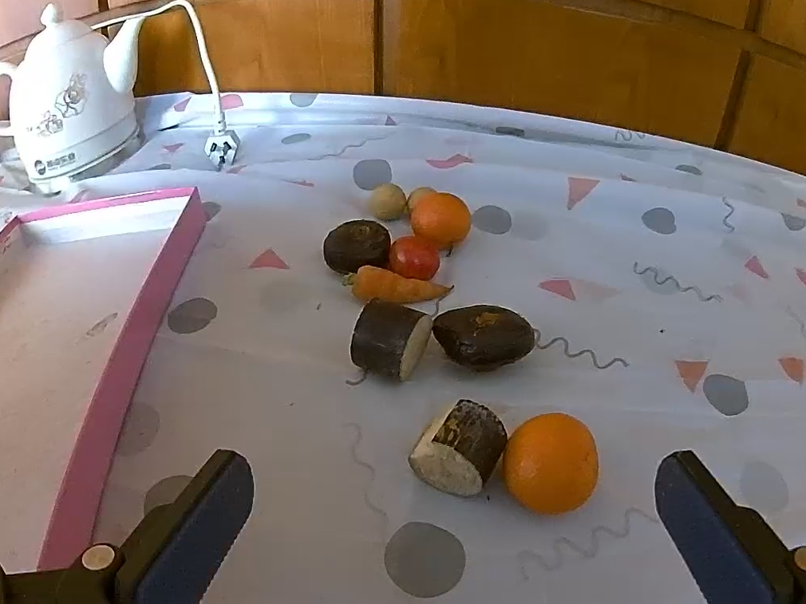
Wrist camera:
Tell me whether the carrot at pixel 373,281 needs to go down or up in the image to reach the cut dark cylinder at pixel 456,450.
down
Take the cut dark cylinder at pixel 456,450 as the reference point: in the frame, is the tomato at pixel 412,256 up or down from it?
up
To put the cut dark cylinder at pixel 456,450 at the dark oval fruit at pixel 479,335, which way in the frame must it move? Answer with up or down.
up
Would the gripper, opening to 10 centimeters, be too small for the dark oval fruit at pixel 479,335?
No
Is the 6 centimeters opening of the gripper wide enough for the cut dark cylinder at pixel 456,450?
Yes
